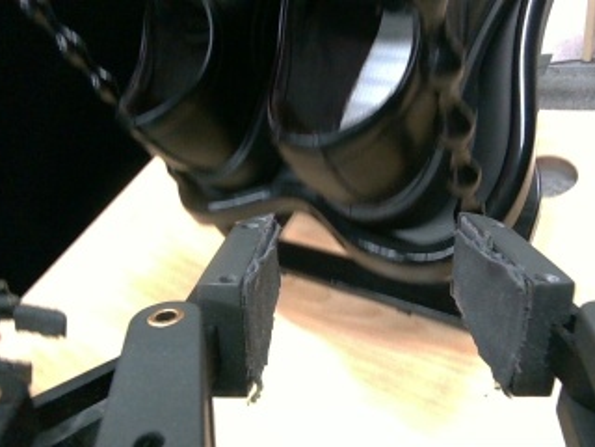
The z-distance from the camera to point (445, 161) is 191 mm.
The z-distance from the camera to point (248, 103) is 274 mm.
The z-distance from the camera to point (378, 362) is 293 mm.
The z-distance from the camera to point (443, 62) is 140 mm.
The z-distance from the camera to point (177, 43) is 271 mm.
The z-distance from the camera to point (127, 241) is 543 mm.
